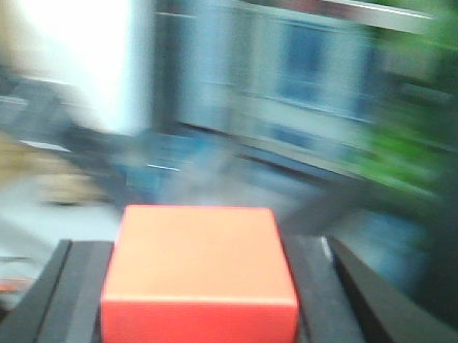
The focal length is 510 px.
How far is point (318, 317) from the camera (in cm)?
9.0
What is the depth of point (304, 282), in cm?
9.7
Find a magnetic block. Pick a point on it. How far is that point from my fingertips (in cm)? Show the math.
Where the fingertips would meet: pixel (190, 259), depth ≈ 12.0 cm
Magnetic block: pixel (201, 304), depth ≈ 8.2 cm
Forward = object depth - fingertip depth = 8.2 - 12.0 = -3.8 cm
Right of the fingertips ≈ 0.2 cm
Down from the fingertips ≈ -0.2 cm
Distance = sqrt(forward^2 + right^2 + down^2) = sqrt((-3.8)^2 + 0.2^2 + (-0.2)^2) = 3.8 cm
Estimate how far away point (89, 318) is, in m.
0.09
